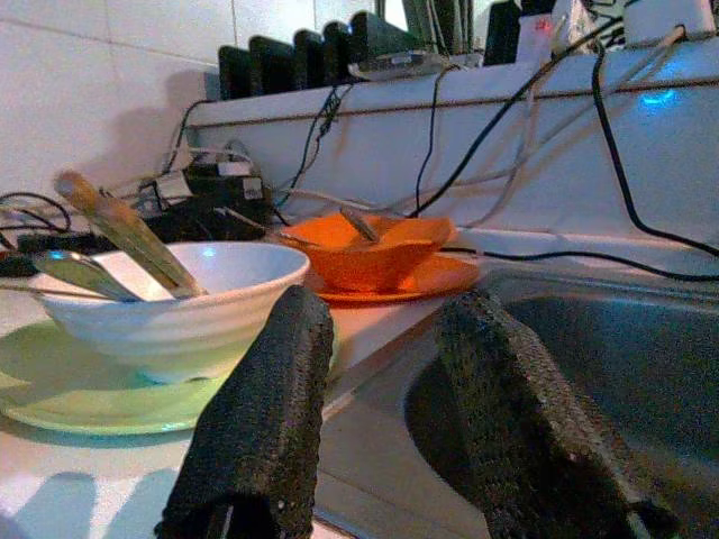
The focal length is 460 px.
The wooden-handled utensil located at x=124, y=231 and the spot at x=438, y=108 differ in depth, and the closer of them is the wooden-handled utensil located at x=124, y=231.
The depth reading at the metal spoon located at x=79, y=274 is 8.2 inches.
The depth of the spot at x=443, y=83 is 21.8 inches.
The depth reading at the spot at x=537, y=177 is 20.8 inches.
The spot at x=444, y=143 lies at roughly 22.7 inches from the camera.
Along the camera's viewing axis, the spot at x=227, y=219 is 26.5 inches out.
